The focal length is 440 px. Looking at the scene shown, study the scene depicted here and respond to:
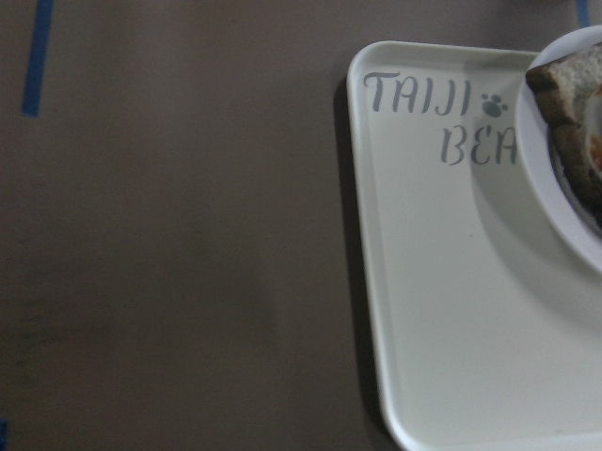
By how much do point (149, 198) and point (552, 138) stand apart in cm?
25.6

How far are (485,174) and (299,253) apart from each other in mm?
139

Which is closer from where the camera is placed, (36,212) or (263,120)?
(36,212)

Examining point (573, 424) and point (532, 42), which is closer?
point (573, 424)

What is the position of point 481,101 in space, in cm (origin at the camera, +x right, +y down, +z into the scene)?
(12.7, -9.0, 30.9)

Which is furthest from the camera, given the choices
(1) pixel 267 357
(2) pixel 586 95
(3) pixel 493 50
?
(3) pixel 493 50

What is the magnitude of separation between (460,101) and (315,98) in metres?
0.103

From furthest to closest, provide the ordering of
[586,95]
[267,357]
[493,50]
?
[493,50]
[586,95]
[267,357]

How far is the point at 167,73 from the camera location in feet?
0.919

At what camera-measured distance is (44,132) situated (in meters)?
0.259

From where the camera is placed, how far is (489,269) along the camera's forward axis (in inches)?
10.78

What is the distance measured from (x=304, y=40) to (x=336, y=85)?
39 mm

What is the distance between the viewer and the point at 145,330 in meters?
0.238

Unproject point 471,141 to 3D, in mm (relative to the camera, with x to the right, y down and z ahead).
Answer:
(117, -59, 298)

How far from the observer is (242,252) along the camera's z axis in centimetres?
25.6

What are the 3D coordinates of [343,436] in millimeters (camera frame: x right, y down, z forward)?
(23, 113, 236)

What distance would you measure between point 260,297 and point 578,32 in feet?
0.910

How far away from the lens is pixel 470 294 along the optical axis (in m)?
0.267

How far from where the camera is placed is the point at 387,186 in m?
0.280

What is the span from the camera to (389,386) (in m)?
0.237

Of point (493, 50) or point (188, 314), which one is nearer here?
point (188, 314)

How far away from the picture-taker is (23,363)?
0.740ft

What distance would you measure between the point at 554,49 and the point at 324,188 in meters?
0.178
